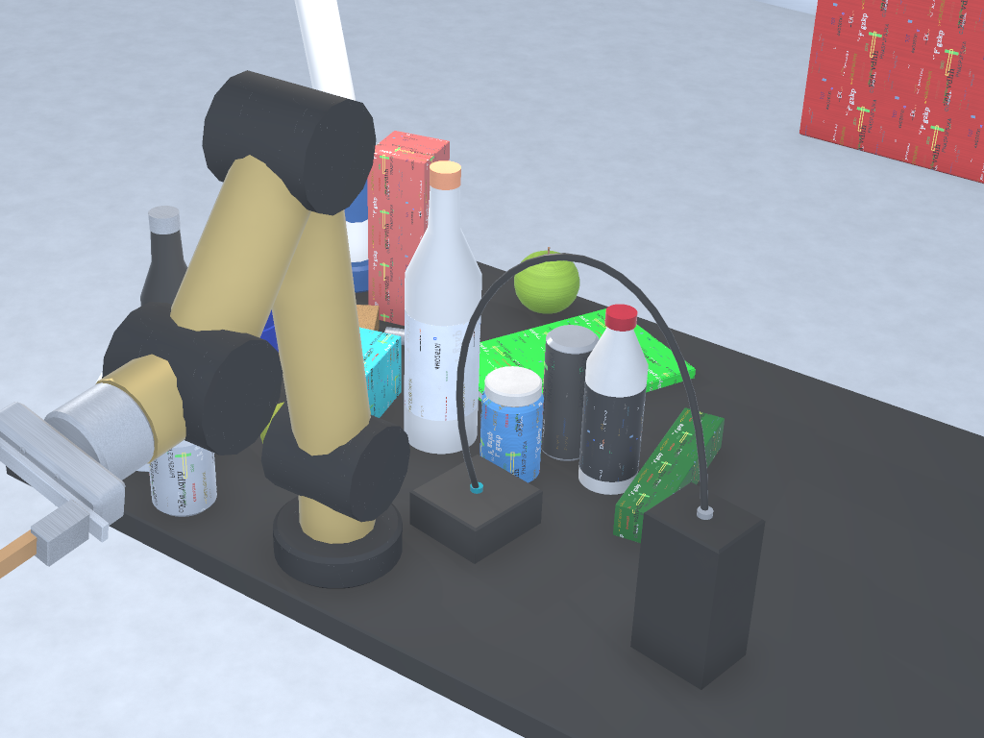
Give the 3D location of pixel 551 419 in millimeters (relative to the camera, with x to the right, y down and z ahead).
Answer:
(59, 51, 1611)

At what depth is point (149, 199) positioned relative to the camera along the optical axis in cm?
354.7

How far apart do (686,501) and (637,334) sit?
53.2 centimetres

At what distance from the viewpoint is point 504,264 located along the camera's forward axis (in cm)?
333.0

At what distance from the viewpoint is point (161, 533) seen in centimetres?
151.5

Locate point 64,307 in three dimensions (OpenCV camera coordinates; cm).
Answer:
(-83.0, -11.9, 311.4)

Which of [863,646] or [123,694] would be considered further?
[123,694]

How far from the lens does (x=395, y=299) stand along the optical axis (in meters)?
1.848

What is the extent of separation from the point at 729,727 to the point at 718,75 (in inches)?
127.26

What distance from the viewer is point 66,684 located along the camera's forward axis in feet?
7.242

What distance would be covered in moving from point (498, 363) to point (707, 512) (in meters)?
0.511

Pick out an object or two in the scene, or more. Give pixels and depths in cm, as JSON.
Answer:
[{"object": "jar", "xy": [512, 421], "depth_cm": 154.3}, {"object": "box", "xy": [666, 471], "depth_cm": 155.8}]

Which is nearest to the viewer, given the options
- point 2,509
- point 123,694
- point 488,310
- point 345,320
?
point 345,320

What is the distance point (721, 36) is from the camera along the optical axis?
459.3 cm

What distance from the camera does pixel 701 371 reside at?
1.795 metres

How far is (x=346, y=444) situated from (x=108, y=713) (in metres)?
0.955

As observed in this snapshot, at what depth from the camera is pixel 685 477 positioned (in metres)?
1.552

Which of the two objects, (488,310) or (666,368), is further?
(488,310)
